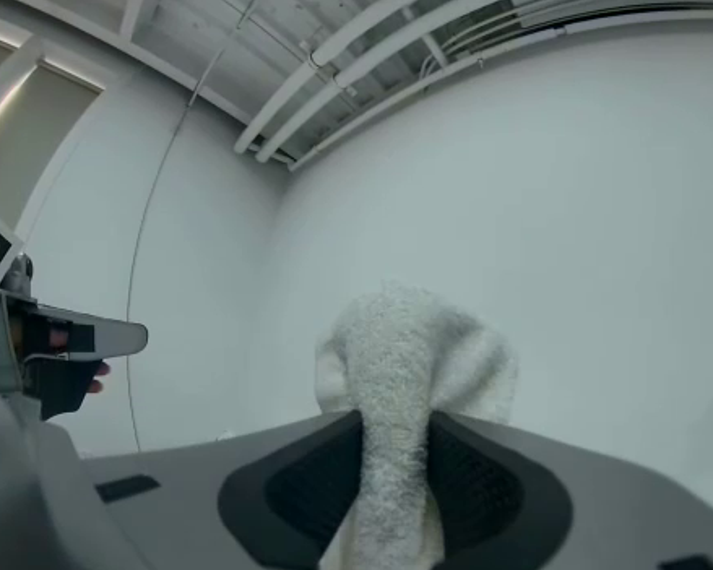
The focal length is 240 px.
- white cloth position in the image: x=416, y=349
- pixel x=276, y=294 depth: 145.8 cm
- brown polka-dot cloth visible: No
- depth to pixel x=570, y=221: 49.8 cm
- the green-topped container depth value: Not in view
